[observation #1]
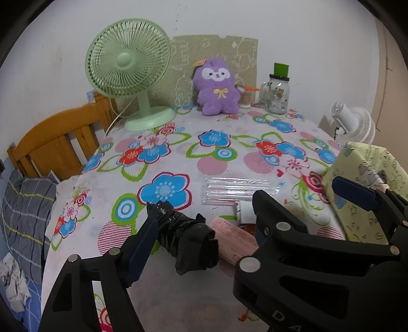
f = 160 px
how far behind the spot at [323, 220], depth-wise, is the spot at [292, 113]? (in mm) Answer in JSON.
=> {"value_mm": 325}
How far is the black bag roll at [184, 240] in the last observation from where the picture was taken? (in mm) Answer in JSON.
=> {"value_mm": 127}
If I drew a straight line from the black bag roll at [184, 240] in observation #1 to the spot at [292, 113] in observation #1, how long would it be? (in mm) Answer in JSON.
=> {"value_mm": 595}
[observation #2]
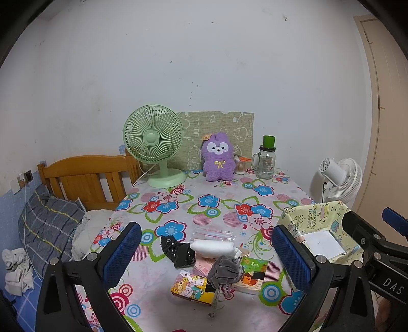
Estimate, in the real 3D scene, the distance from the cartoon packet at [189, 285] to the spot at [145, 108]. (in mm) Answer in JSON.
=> {"value_mm": 503}
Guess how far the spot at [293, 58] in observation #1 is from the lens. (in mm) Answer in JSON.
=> {"value_mm": 441}
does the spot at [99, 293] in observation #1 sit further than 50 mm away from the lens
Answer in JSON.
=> {"value": true}
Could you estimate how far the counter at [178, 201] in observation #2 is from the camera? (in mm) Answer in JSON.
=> {"value_mm": 519}
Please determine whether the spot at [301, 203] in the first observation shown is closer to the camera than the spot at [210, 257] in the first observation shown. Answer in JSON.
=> {"value": false}
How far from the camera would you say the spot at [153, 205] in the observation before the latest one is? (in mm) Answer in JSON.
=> {"value_mm": 178}
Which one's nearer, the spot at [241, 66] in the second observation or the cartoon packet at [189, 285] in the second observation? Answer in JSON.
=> {"value": "cartoon packet at [189, 285] in the second observation"}
